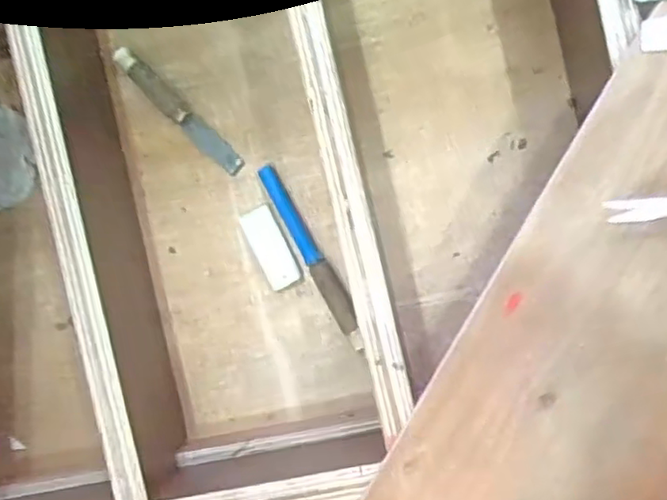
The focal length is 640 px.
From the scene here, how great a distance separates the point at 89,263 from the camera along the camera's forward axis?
65.4 centimetres

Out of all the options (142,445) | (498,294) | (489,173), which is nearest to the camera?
(498,294)

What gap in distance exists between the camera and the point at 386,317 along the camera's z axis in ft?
2.107

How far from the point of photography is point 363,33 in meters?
0.759

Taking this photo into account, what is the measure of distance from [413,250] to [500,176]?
0.137 metres

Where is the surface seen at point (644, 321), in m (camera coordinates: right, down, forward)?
(0.296, 0.068, 0.605)

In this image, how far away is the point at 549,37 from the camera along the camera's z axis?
0.742 metres

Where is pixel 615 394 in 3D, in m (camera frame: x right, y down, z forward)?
(0.270, 0.138, 0.608)

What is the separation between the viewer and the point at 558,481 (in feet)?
2.031

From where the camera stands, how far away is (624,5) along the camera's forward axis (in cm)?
60.3

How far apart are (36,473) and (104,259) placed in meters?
0.352

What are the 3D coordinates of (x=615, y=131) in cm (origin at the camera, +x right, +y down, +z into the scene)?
(26.5, -11.1, 59.7)

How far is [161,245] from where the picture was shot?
0.795 meters

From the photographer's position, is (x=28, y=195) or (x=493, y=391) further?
(x=28, y=195)

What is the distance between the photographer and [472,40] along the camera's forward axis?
0.756 meters

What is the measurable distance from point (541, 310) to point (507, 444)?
13.7 centimetres

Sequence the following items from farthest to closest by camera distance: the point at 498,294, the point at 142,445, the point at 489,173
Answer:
the point at 489,173 > the point at 142,445 > the point at 498,294

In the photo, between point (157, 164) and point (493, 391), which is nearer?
point (493, 391)

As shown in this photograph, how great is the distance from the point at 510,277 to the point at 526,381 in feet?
0.344

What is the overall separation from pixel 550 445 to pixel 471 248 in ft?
0.826

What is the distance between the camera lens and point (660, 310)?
0.603m

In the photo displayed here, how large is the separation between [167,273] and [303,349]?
0.645ft

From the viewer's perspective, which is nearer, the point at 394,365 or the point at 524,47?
the point at 394,365
